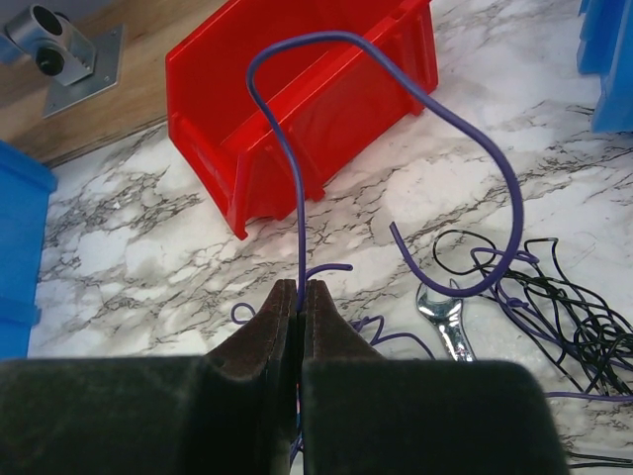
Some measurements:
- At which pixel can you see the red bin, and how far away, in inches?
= (x=296, y=109), 7.7 inches
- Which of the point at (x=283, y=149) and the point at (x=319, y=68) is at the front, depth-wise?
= point at (x=283, y=149)
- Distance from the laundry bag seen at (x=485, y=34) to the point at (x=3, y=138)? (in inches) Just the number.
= Can't see any laundry bag.
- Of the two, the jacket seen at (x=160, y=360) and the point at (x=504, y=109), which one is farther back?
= Not in this picture.
